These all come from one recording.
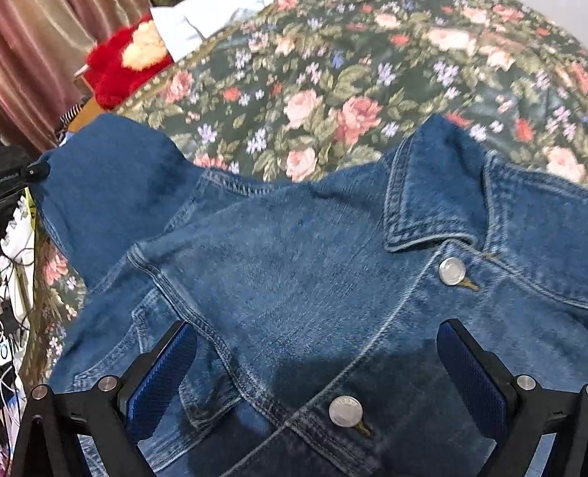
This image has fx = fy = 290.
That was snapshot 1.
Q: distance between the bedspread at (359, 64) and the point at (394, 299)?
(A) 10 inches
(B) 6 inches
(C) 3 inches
(A) 10 inches
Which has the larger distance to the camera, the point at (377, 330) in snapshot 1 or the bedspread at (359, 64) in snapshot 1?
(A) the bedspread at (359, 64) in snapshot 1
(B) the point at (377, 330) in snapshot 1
(A) the bedspread at (359, 64) in snapshot 1
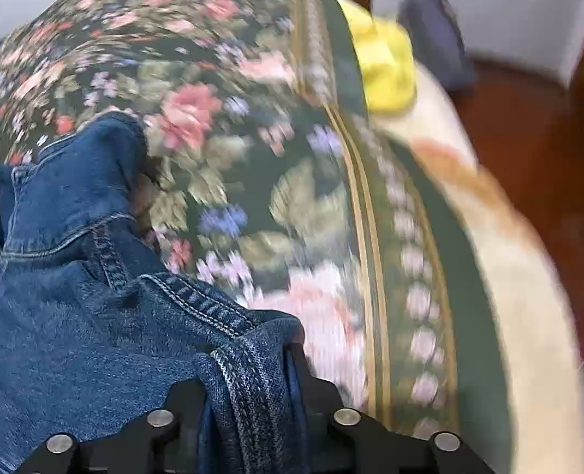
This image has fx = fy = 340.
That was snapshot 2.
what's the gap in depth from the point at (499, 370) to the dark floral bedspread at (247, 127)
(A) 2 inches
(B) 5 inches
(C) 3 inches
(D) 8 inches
(C) 3 inches
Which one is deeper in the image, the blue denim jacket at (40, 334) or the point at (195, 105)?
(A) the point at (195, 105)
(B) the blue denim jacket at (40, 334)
(A) the point at (195, 105)
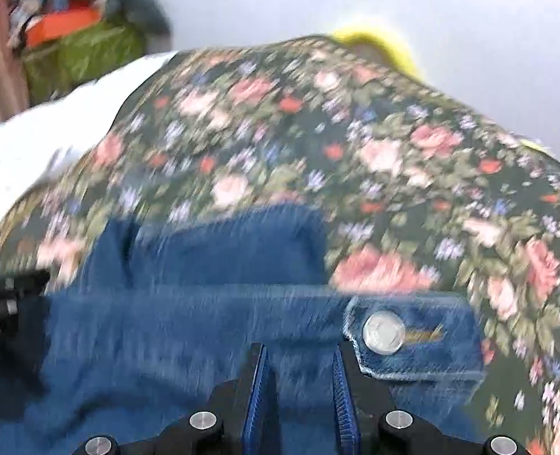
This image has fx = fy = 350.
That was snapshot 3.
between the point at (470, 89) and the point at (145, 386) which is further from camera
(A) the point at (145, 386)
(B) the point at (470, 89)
(B) the point at (470, 89)
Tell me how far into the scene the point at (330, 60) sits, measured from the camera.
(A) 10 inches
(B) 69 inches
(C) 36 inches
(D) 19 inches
(D) 19 inches
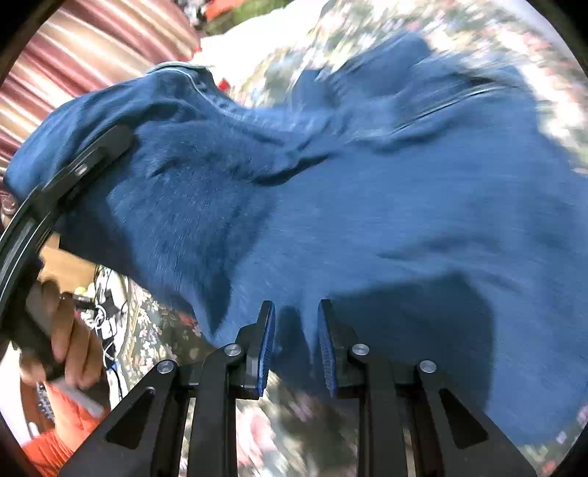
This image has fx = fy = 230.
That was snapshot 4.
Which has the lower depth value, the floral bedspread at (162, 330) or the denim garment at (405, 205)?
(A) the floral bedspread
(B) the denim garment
(B) the denim garment
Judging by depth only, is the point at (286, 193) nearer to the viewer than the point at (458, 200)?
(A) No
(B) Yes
(A) No
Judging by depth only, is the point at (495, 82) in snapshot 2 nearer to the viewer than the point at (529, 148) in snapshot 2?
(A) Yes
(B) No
(B) No
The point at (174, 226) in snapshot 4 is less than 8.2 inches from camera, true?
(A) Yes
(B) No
(A) Yes
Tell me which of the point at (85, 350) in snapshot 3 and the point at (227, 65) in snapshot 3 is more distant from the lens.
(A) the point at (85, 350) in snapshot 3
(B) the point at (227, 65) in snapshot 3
(B) the point at (227, 65) in snapshot 3
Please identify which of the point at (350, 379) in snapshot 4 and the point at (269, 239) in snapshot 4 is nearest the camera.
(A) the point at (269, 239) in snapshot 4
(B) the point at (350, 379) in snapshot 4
(B) the point at (350, 379) in snapshot 4
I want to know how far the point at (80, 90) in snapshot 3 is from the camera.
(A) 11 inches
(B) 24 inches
(B) 24 inches
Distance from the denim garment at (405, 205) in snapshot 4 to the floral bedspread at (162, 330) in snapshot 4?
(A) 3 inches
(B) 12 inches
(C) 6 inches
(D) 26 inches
(B) 12 inches
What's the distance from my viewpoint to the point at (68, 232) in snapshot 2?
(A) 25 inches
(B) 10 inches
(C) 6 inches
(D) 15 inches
(C) 6 inches
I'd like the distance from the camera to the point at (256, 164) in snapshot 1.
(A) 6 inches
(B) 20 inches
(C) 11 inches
(C) 11 inches
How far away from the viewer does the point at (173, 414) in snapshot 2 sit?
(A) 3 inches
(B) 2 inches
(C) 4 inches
(A) 3 inches
